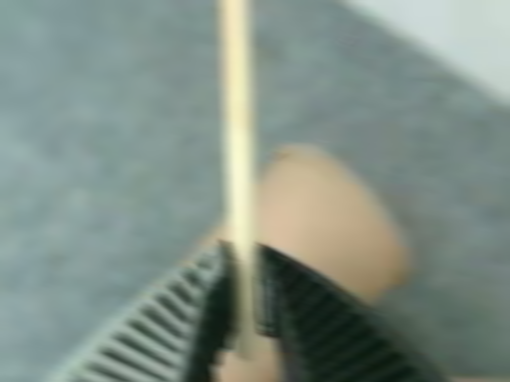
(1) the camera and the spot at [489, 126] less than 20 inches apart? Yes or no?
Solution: Yes
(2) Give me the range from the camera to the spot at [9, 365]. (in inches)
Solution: 9.8 inches
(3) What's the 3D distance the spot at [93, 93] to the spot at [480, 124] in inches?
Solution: 7.6 inches
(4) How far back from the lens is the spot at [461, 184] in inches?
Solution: 11.7 inches
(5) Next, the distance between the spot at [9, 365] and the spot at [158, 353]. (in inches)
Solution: 7.0 inches
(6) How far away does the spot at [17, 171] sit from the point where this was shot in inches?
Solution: 10.5 inches
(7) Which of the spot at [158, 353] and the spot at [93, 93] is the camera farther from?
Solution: The spot at [93, 93]
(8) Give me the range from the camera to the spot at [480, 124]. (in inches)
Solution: 11.9 inches
